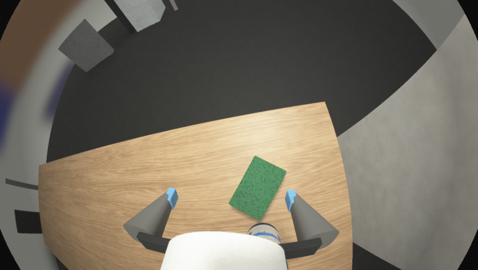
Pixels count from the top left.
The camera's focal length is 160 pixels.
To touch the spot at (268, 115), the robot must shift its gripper 7 centimetres right, 1 centimetre up and 24 centimetres forward.
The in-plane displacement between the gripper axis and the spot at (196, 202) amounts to 9 centimetres left and 16 centimetres down.
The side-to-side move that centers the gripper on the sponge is 4 centimetres right.
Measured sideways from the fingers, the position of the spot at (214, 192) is 5 centimetres left.
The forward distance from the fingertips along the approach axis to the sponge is 11 centimetres.
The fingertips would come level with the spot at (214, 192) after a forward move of 14 centimetres.
